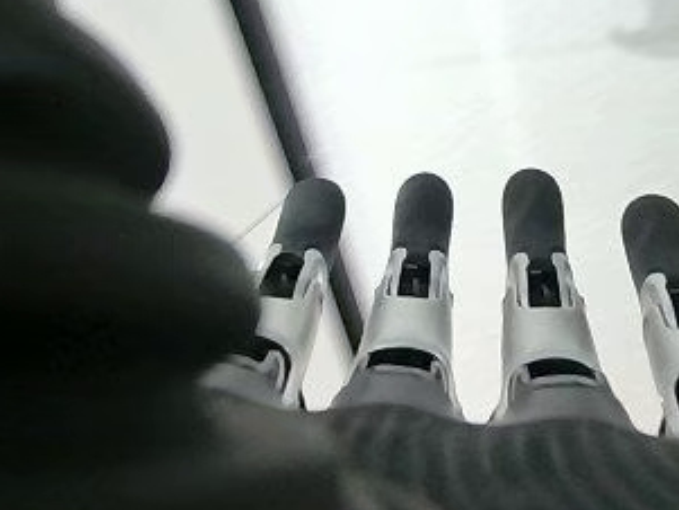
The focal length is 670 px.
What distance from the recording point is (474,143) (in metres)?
0.647

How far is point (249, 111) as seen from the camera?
61.4 centimetres

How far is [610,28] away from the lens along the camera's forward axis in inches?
20.60

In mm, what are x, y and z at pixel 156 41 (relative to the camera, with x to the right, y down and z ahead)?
(-142, -168, 535)

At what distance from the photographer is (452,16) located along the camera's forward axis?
1.924 feet

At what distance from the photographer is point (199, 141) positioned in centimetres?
57.3

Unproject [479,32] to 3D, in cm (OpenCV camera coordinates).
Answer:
(12.5, -20.1, 58.2)

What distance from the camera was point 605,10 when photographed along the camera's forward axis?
51.7 cm

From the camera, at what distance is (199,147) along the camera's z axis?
57.4 cm

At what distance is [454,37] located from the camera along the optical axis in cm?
59.7

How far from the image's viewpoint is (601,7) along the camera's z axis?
0.518 meters
